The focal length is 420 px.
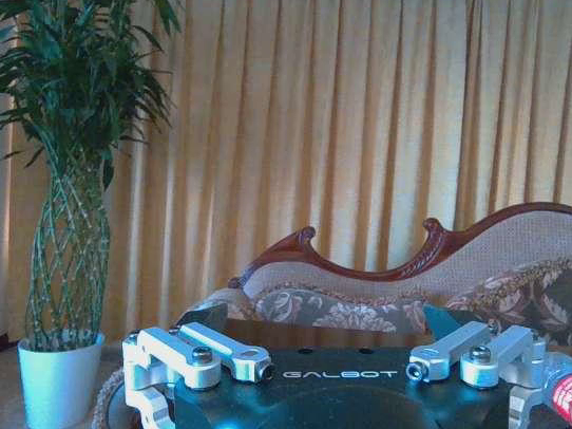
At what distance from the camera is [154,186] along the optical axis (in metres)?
2.50

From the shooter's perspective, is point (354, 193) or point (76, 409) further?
point (354, 193)

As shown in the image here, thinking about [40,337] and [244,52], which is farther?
[244,52]

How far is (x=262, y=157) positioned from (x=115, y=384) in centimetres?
163.5

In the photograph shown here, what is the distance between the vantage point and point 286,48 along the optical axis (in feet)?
7.90

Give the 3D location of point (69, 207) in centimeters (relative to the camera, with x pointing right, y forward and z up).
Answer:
(-90.8, 177.4, 3.0)

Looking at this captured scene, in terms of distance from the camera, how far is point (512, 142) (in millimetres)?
2355

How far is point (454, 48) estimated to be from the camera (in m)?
2.31

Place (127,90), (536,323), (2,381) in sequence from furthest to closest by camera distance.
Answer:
(2,381) → (127,90) → (536,323)

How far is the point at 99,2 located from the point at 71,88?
473 millimetres

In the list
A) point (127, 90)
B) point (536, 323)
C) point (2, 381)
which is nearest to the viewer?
point (536, 323)

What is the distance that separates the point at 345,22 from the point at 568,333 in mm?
1924

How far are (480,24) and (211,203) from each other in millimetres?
1879

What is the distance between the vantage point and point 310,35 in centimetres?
239.4

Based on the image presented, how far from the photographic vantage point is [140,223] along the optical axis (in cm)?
249.2

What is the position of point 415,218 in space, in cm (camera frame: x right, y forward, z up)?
(74.8, 236.5, -2.0)

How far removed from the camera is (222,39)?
2436 millimetres

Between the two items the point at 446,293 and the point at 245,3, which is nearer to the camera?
the point at 446,293

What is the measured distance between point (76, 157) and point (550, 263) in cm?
199.7

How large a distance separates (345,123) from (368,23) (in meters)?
0.58

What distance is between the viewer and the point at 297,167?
2428 millimetres

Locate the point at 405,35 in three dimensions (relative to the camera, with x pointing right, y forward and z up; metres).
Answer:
(0.690, 2.346, 1.031)

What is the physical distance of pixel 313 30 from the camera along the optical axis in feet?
7.84
